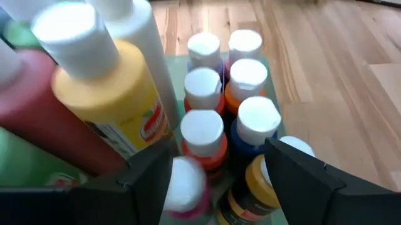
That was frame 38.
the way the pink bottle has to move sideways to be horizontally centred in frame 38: right.
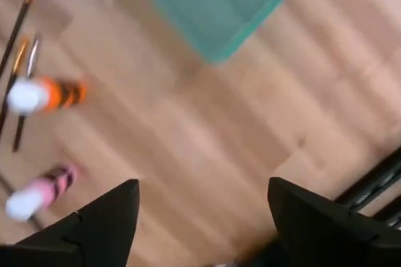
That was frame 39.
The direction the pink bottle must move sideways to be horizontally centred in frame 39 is right.
